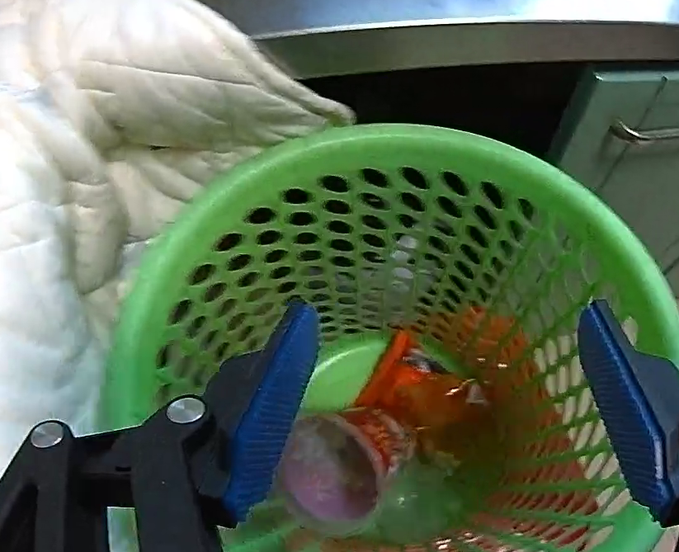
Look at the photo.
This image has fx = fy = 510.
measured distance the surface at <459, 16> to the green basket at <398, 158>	8.5 centimeters
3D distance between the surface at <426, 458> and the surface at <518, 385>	10.3 centimeters
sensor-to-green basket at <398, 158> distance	27.5 centimeters
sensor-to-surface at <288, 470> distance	33.2 centimeters
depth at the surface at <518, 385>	36.8 centimeters
